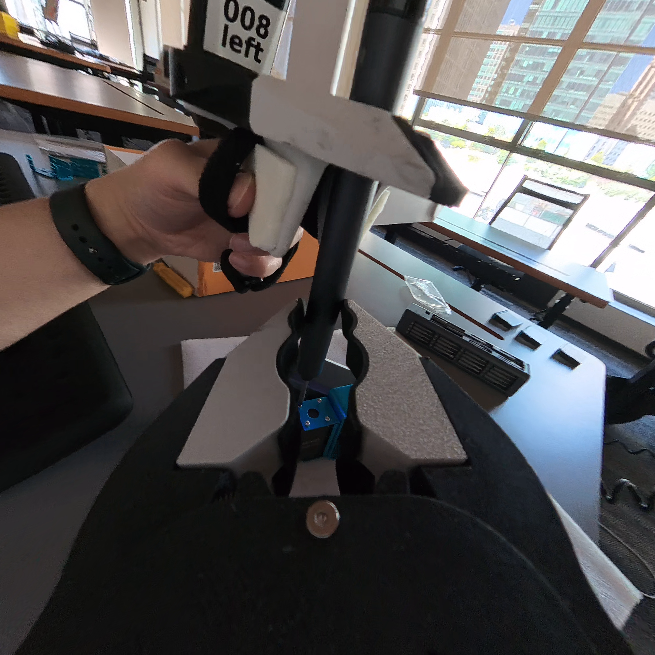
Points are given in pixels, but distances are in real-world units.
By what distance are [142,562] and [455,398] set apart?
7.8 cm

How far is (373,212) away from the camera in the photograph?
0.122 meters

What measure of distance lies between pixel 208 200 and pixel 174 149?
37mm

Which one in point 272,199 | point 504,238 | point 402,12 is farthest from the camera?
point 504,238

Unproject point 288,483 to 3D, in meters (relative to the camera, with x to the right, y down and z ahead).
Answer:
(-0.028, 0.110, 0.194)

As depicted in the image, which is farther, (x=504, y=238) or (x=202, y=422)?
(x=504, y=238)

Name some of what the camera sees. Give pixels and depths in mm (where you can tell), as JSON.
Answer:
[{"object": "grey table", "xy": [549, 407], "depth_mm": 359}, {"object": "small black block", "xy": [315, 444], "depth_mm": 197}, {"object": "screwdriver", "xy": [340, 230], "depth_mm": 108}, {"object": "clear plastic bag", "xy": [425, 294]}, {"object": "orange box", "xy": [213, 278], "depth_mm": 336}]

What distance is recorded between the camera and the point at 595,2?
220.2 centimetres

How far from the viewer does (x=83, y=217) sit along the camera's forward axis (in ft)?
0.532

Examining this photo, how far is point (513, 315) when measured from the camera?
1.917 ft

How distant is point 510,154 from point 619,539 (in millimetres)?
3242

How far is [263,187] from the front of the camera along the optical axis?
0.348 ft

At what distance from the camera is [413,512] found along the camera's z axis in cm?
5.1

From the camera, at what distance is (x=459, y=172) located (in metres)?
3.202

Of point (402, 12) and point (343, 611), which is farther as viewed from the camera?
point (402, 12)

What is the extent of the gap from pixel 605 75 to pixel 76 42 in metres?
7.121

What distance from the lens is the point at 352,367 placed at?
10.9 cm

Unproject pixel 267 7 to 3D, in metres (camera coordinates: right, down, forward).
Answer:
(-0.031, -0.163, 0.140)
